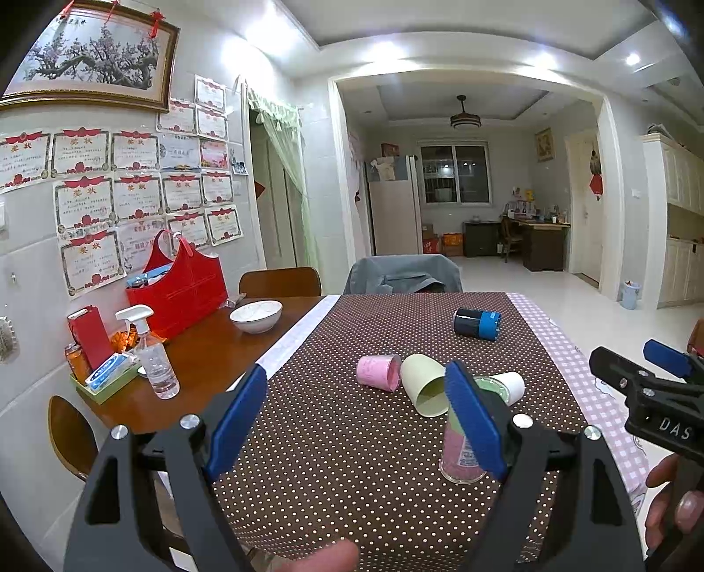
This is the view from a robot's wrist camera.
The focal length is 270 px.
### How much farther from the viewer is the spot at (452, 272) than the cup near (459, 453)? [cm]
87.4 cm

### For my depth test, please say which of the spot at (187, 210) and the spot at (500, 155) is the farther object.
the spot at (500, 155)

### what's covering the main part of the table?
A dark brown polka-dot tablecloth

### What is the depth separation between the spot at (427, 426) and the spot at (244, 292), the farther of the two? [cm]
90.6 cm

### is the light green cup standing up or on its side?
The light green cup is lying on its side.

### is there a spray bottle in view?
Yes, there's a clear spray bottle with a white trigger on the left.

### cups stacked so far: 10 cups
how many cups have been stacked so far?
10 cups

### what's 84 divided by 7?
84 divided by 7 is 12.

